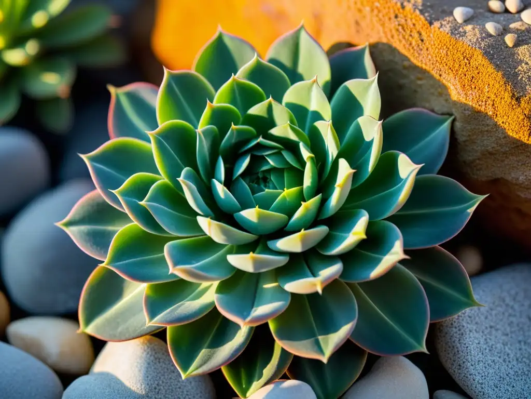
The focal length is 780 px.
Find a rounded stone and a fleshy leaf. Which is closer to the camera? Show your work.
Rounded stone: pixel (53, 342), depth ~ 27.4 cm
Fleshy leaf: pixel (434, 212), depth ~ 24.4 cm
Comparison: 24.4 < 27.4
Closer: fleshy leaf
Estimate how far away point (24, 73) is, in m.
0.338
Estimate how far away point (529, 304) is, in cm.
26.3
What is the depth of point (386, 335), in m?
0.235
